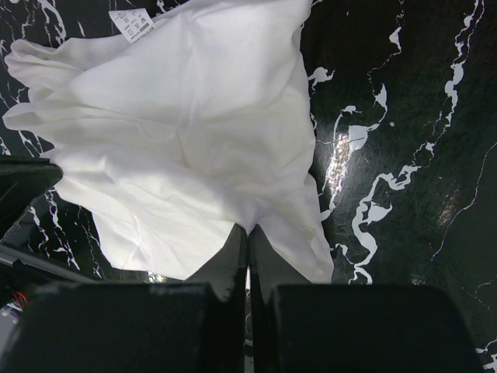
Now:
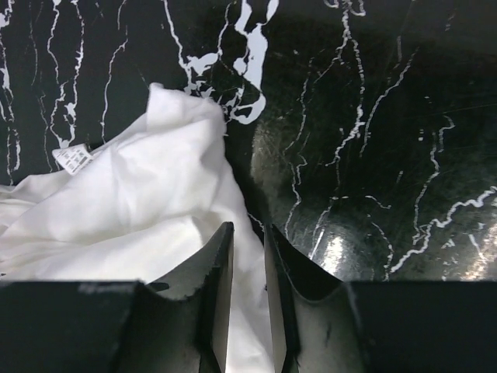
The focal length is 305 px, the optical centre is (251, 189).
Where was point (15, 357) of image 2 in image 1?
on the gripper
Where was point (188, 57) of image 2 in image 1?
out of view
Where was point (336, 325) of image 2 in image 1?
on the gripper
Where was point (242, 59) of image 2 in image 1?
out of view
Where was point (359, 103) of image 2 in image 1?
out of view
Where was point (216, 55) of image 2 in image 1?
out of view
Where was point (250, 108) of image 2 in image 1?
out of view
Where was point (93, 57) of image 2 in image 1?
out of view
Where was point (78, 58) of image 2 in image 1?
out of view
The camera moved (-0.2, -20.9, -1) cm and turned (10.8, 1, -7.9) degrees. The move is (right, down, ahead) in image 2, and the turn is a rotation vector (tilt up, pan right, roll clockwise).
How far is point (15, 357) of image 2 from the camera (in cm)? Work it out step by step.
In image 1: it moves with the camera, so can't triangulate
Depth by eye ≈ 3.0 cm
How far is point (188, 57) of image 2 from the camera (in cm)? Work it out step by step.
In image 1: out of view, so can't triangulate
Depth by eye ≈ 17.5 cm
